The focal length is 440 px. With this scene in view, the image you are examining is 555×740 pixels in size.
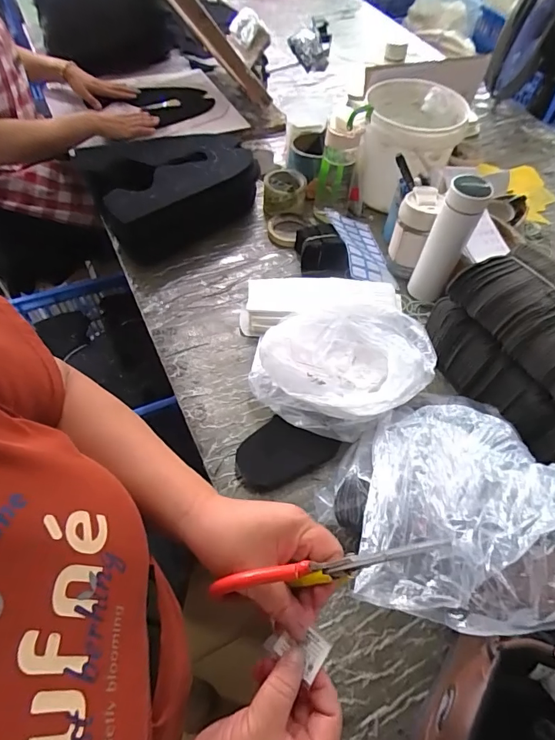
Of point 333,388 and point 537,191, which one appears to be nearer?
point 333,388

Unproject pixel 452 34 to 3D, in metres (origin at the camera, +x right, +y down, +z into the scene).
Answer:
(0.888, -1.702, 2.224)

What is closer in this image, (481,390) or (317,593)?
(317,593)

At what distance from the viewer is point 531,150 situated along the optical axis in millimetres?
1124

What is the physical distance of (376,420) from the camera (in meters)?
0.613

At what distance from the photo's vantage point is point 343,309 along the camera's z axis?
677 millimetres

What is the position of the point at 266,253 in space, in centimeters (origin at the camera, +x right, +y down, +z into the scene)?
(-2.2, -23.3, 88.1)

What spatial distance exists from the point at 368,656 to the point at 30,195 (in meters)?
1.110

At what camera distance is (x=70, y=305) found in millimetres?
1056

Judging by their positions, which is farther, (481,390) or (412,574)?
(481,390)

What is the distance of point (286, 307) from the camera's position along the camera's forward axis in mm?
739

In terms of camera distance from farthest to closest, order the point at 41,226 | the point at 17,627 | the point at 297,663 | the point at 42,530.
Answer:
the point at 41,226, the point at 297,663, the point at 42,530, the point at 17,627

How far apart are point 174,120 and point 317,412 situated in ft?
2.865

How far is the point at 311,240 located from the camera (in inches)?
33.05

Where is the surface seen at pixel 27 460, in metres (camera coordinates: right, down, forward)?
(-0.146, 0.053, 0.256)

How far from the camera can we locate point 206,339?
748 millimetres

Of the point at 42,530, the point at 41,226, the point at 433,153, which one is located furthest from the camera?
the point at 41,226

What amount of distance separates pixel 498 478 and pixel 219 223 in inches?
27.69

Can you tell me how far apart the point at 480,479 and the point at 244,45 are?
3.656 feet

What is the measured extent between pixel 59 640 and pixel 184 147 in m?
0.872

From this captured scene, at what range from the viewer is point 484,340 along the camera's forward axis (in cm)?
65.3

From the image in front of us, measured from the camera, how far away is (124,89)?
1.102 m

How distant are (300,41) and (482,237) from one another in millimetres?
787
